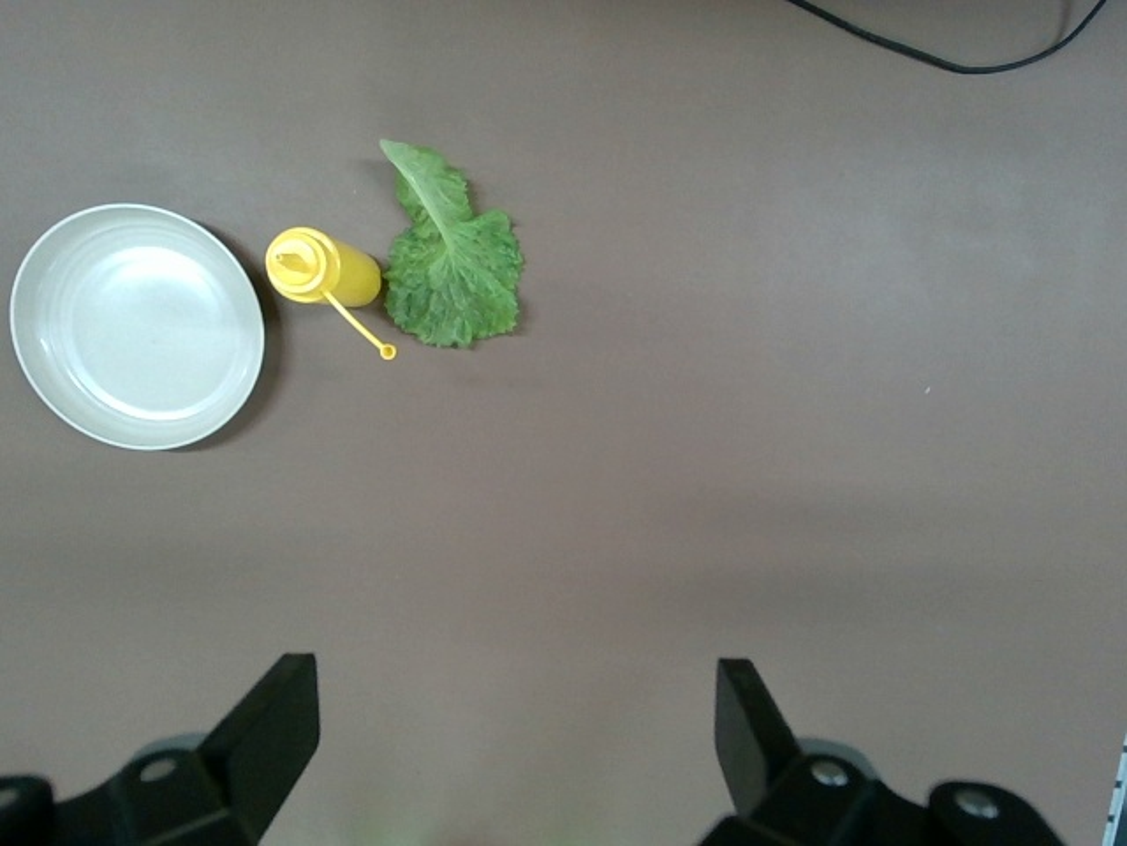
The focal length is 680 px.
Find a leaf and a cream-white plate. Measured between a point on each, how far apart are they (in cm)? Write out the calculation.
Leaf: pixel (455, 265), depth ≈ 56.0 cm
Cream-white plate: pixel (138, 335), depth ≈ 56.8 cm
Offset across the image ≈ 27.4 cm
Depth offset = 56.8 − 56.0 = 0.8 cm
Total distance = √(offset across the image² + depth offset²) = √(27.4² + 0.8²) = 27.4 cm
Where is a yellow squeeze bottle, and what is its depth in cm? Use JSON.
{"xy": [310, 265], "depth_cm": 42.8}
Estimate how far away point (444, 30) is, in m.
0.55
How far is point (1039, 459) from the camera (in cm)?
63.6
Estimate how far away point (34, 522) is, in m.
0.59
